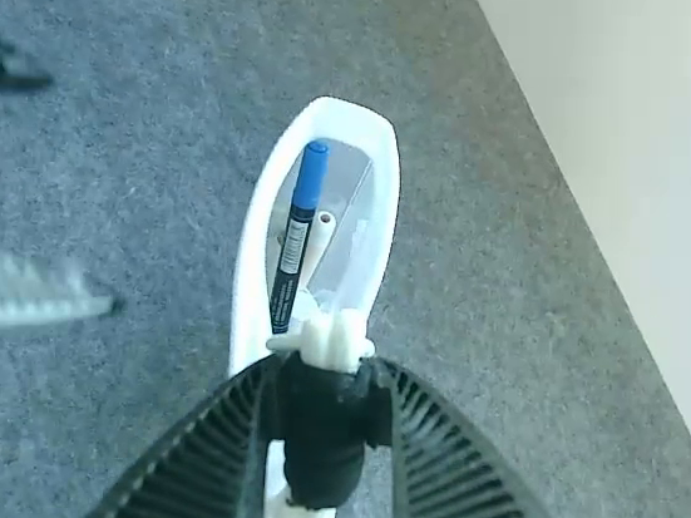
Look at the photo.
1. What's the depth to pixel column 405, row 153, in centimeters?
The depth is 47.0 cm.
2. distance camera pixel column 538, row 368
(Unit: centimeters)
It's about 45.2 cm away.
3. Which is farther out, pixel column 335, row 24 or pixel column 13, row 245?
Pixel column 335, row 24 lies farther out.
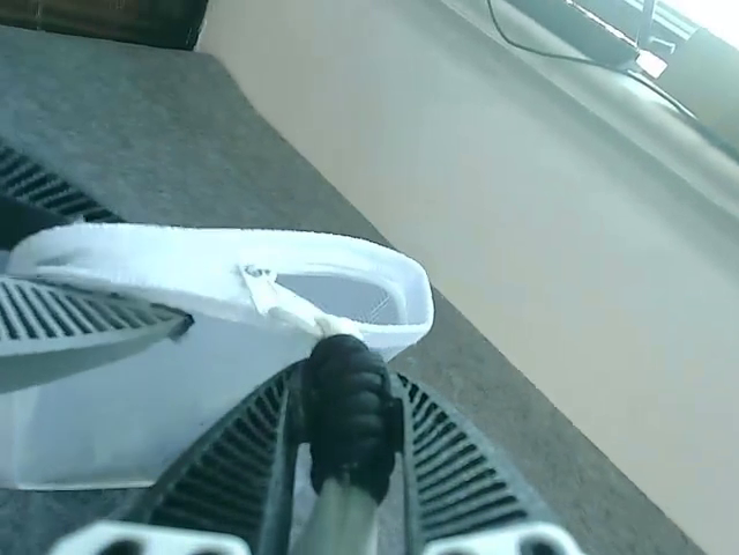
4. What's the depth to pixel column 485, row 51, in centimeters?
The depth is 51.2 cm.
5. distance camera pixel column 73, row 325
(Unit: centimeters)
It's about 13.0 cm away.
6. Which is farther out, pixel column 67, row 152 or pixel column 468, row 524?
Pixel column 67, row 152 lies farther out.
